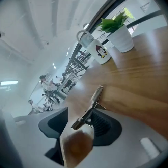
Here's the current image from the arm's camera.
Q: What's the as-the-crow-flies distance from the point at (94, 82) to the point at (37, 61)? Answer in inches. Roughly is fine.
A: 167
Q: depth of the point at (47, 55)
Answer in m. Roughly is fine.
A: 2.84
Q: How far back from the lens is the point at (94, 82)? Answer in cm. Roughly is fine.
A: 23
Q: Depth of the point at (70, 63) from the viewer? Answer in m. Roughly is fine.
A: 1.43
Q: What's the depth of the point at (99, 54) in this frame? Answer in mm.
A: 235
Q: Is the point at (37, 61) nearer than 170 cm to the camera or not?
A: No.
